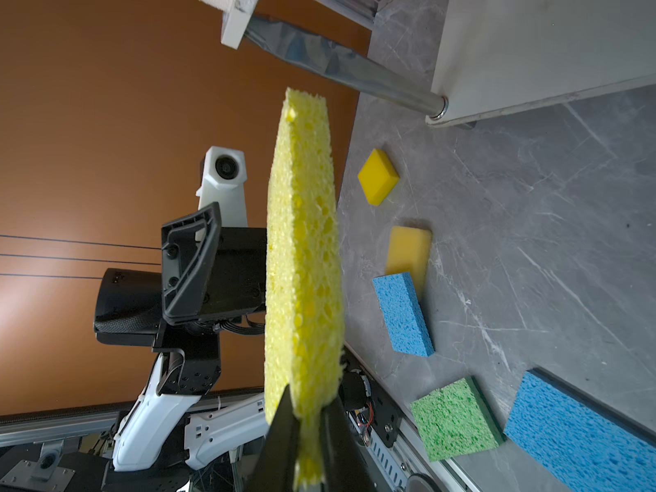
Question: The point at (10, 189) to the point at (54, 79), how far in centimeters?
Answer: About 20.8 cm.

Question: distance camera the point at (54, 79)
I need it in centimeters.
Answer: That's 46.1 cm.

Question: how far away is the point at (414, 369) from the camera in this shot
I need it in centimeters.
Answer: Close to 46.4 cm.

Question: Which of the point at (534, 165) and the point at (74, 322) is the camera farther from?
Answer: The point at (74, 322) is more distant.

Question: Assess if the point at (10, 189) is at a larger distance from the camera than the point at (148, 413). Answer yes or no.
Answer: yes

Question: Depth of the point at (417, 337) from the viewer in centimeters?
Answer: Looks like 42.8 cm.

